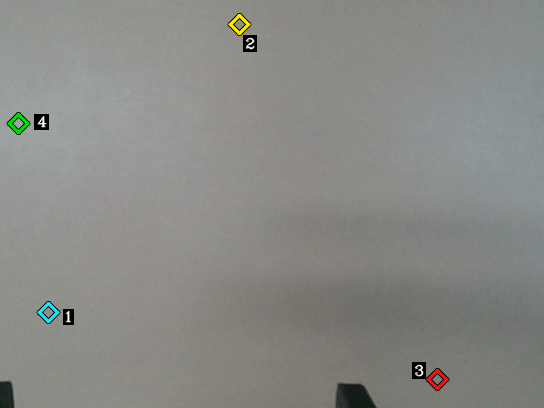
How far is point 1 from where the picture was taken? 57.9 centimetres
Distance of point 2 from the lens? 57.8 centimetres
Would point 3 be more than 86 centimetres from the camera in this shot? no
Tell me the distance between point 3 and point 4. 54.5 centimetres
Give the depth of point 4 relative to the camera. 56.0 centimetres
